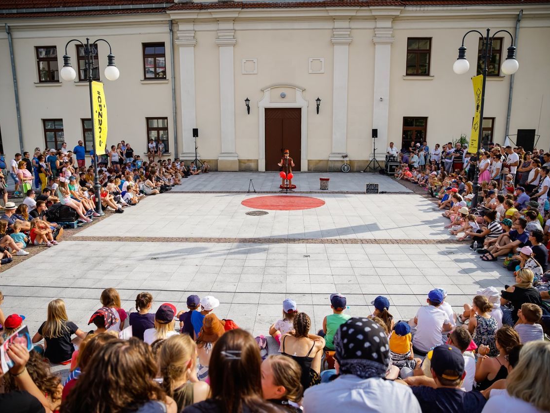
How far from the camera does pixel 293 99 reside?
23804 millimetres

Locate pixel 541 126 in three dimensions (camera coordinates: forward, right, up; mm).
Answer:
(23502, 14523, 4353)

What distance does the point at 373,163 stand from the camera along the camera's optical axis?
2412cm

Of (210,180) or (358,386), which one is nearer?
(358,386)

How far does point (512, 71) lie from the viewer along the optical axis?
38.8 ft

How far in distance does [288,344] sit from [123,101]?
892 inches

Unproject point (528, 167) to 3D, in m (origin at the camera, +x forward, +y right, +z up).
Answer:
(15.10, 8.87, 1.36)

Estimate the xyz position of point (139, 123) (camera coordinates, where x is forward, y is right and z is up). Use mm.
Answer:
(24425, -7802, 4800)

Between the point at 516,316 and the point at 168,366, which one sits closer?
the point at 168,366

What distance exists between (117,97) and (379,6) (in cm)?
1516

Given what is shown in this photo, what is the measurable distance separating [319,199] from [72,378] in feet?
43.3

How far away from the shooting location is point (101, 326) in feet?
17.8

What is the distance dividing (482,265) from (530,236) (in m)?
1.29

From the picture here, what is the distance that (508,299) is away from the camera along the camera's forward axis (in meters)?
6.38

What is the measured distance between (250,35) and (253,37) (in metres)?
0.19

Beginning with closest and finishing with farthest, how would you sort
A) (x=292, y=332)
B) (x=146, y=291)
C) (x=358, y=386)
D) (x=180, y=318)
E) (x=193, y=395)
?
(x=358, y=386) → (x=193, y=395) → (x=292, y=332) → (x=180, y=318) → (x=146, y=291)

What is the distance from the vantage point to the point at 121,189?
15914 millimetres

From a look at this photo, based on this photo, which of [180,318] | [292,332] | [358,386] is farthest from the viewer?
[180,318]

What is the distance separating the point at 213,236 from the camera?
457 inches

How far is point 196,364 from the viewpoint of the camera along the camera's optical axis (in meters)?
3.50

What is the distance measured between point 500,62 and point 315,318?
22116 mm

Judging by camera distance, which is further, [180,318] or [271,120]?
[271,120]

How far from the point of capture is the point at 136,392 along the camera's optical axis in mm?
2534
